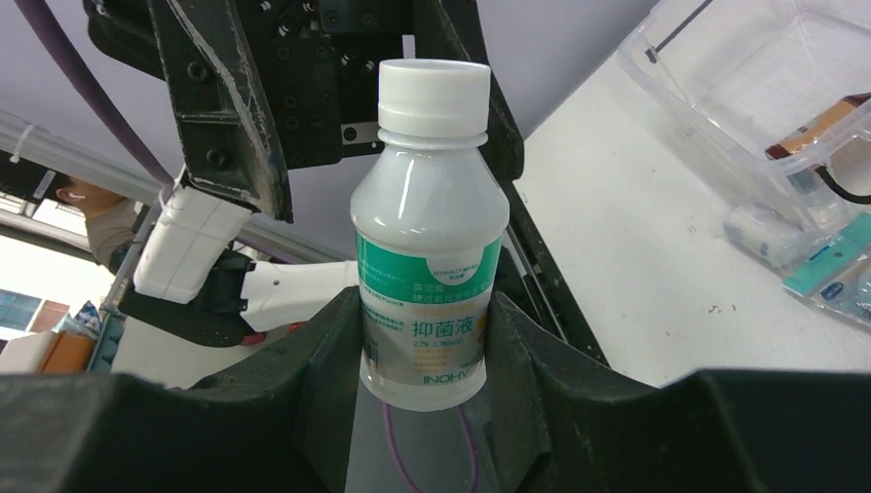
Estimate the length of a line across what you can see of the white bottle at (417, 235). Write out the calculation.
Actual span ≈ 3.9 cm
Edge pixels: (357, 235), (501, 235)
Span in the image = 501 − 357 = 144 px
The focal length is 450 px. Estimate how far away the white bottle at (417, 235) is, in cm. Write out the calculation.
Distance = focal length × actual span ÷ span in the image = 450 × 3.9 ÷ 144 = 12.2 cm
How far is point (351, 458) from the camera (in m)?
0.693
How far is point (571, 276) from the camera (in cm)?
52.0
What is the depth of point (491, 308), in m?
0.130
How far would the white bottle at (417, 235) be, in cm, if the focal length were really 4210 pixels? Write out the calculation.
Distance = focal length × actual span ÷ span in the image = 4210 × 3.9 ÷ 144 = 114.0 cm
